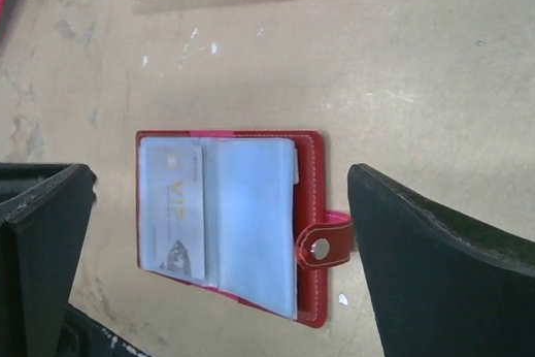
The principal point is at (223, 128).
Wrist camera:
position of the pale credit card wrt camera, x right, y down, z forward, units metres?
Answer:
-0.033, 0.022, 0.301
